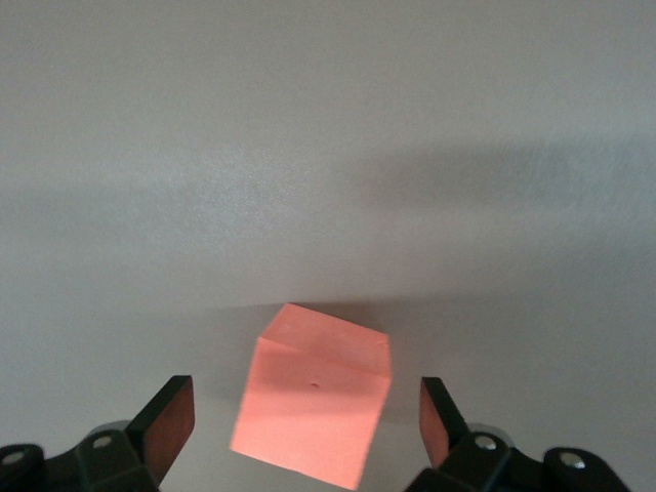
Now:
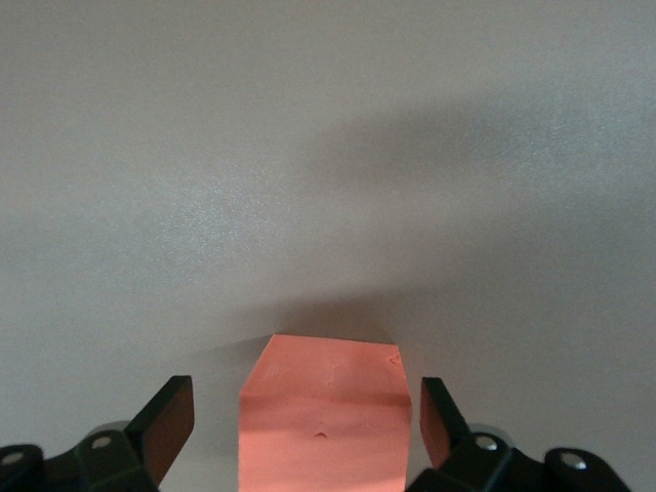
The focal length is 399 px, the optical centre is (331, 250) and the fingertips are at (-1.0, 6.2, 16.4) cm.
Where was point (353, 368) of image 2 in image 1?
[348, 342]
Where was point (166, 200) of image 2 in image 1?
[208, 177]
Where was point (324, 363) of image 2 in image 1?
[326, 333]
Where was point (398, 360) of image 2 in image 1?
[386, 345]
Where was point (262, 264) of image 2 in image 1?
[279, 244]
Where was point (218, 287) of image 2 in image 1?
[239, 256]
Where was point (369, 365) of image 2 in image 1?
[362, 343]
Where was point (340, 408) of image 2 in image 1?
[334, 368]
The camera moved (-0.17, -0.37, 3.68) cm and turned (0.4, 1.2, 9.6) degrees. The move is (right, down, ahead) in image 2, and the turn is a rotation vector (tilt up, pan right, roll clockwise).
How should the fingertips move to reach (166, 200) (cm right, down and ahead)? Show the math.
Match in image 1: (208, 177)
Lens distortion: small
Corrected for the turn = (208, 177) rotated by (-0.4, -1.2, -9.6) degrees = (189, 202)
Parallax in x = 189 - 166 = 23 px
Pixels from centre = 189 - 331 = -142 px
Depth = (focal length * move right - pixels from centre * move ahead) / parallax = (399 * (-0.17) - (-142) * 3.68) / 23 = (-67.83 - (-522.56)) / 23 = 454.73 / 23 = 19.8 cm
Right of the camera = (x - centre x) * depth / focal length = (166 - 331) * 19.8 / 399 = -8.2 cm
Down from the camera = (y - centre y) * depth / focal length = (200 - 250) * 19.8 / 399 = -2.5 cm
From the fingertips = (right, down, depth) - fingertips = (-8.2, -2.5, 19.8) - (-1.0, 6.2, 16.4) = (-7.2, -8.7, 3.4) cm
If I closed now, would that point be between the fingertips? no
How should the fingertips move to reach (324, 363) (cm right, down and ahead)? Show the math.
Match in image 1: (326, 333)
Lens distortion: small
Corrected for the turn = (326, 333) rotated by (-0.4, -1.2, -9.6) degrees = (332, 336)
Parallax in y = 336 - 363 = -27 px
Pixels from centre = 336 - 250 = 86 px
Depth = (focal length * move down - pixels from centre * move ahead) / parallax = (399 * (-0.37) - 86 * 3.68) / (-27) = (-147.63 - 316.48) / (-27) = -464.11 / (-27) = 17.2 cm
Right of the camera = (x - centre x) * depth / focal length = (324 - 331) * 17.2 / 399 = -0.3 cm
Down from the camera = (y - centre y) * depth / focal length = (363 - 250) * 17.2 / 399 = 4.9 cm
From the fingertips = (right, down, depth) - fingertips = (-0.3, 4.9, 17.2) - (-1.0, 6.2, 16.4) = (0.7, -1.3, 0.8) cm
If I closed now, would that point be between the fingertips? maybe
